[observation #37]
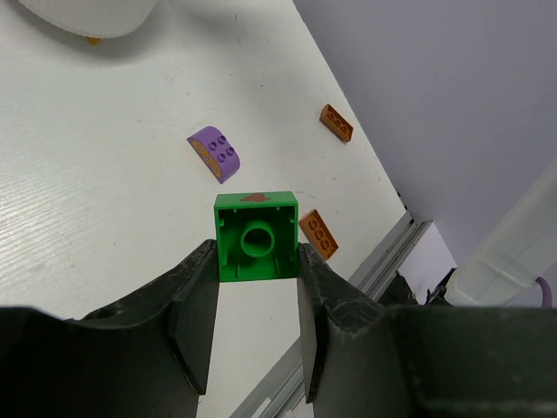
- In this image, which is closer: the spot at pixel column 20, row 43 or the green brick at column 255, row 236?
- The green brick at column 255, row 236.
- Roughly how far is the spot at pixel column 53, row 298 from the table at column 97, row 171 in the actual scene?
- 11.7 cm.
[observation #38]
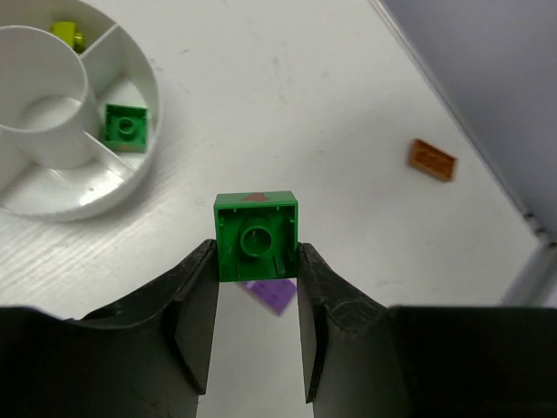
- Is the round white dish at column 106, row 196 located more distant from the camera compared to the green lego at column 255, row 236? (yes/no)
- Yes.
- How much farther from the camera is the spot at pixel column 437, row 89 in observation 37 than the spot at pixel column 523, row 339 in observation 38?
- 57.1 cm.
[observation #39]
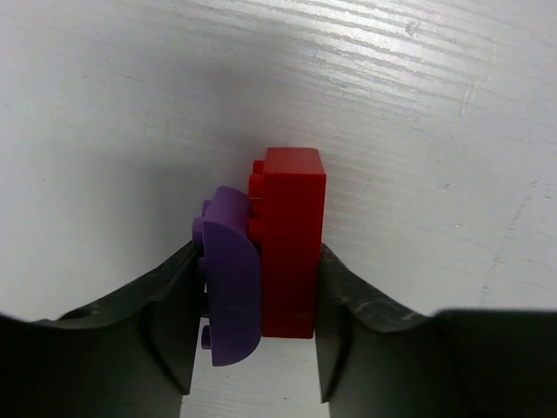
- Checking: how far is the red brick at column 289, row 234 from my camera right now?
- 11.5 cm.
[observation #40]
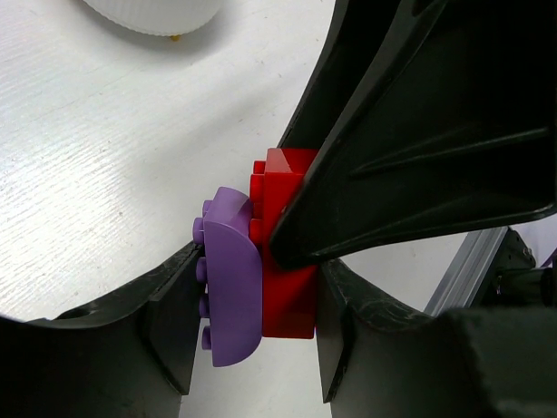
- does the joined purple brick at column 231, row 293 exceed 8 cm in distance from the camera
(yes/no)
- Yes.
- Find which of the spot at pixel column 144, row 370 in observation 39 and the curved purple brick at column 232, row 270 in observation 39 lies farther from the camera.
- The curved purple brick at column 232, row 270 in observation 39.
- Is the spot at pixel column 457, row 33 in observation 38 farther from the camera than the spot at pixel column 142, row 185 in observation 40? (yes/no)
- Yes.
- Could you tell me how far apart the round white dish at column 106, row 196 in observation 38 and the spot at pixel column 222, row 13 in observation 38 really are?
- 24.4 cm.
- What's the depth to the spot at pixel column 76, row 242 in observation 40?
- 25.4 cm.
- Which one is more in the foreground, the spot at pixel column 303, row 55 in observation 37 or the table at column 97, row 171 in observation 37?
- The table at column 97, row 171 in observation 37.
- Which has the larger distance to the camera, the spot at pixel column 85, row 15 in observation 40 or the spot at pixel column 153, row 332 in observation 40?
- The spot at pixel column 85, row 15 in observation 40.
